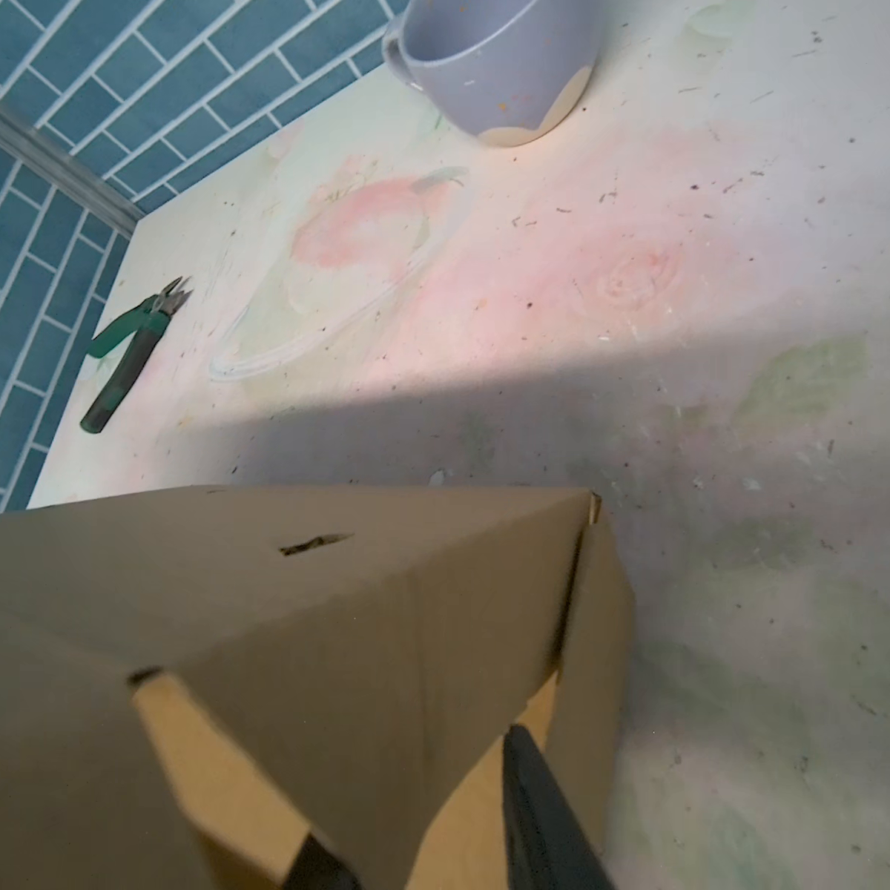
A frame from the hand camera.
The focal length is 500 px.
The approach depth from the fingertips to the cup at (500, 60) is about 26.7 centimetres.
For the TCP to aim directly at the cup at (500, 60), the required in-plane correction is 3.5 centimetres to the right and 14.7 centimetres up.
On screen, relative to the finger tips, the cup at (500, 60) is higher.
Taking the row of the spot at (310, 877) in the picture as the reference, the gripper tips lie above it.
